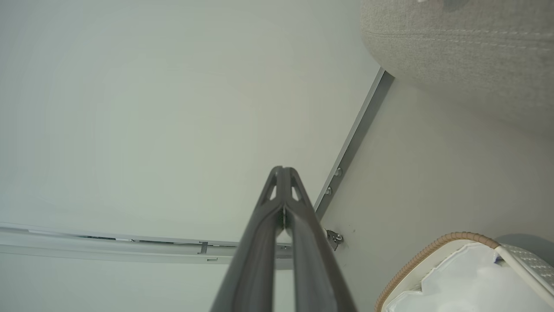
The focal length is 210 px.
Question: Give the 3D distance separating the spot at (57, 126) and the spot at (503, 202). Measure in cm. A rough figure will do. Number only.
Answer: 101

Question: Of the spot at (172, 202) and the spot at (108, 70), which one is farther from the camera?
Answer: spot at (172, 202)

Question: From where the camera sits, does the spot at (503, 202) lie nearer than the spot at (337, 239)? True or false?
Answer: True

